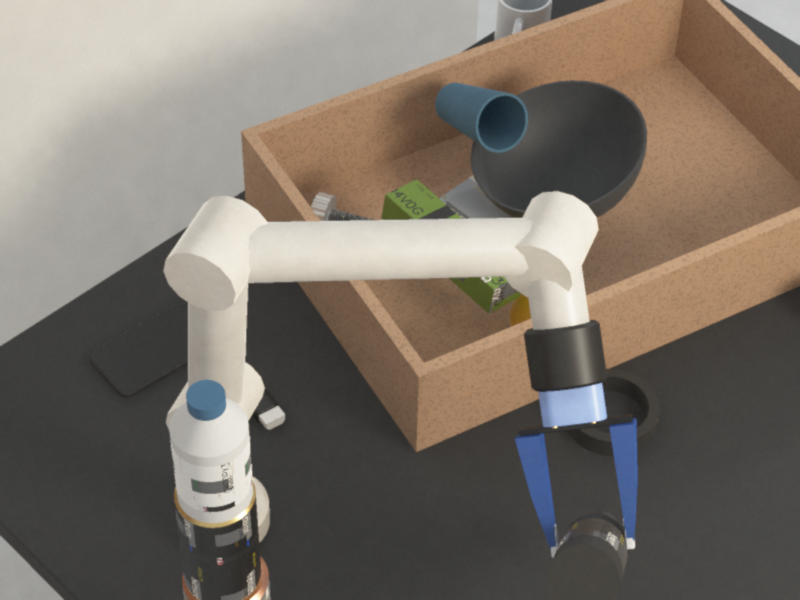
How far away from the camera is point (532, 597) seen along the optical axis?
1.819m

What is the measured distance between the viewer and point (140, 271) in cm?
209.7

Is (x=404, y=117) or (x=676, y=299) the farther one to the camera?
(x=404, y=117)

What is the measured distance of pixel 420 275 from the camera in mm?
1610

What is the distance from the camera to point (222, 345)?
1.628 metres

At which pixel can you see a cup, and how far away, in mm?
[483,115], 2126 mm

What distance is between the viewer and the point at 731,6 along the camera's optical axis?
2423mm

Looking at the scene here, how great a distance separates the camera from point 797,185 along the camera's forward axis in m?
2.201

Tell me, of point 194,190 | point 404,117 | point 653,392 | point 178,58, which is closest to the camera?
point 653,392

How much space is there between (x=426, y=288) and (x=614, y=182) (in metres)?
0.245

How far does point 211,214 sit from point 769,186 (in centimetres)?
86.9

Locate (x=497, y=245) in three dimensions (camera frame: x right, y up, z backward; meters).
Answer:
(0.083, 0.047, -1.613)

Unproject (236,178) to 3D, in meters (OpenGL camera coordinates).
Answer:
(-0.230, 0.171, -2.649)

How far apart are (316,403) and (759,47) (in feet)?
2.222

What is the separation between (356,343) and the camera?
6.503 ft

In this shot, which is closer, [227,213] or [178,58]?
[227,213]

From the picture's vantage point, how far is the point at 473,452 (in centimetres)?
193.5

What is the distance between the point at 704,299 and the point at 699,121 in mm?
336
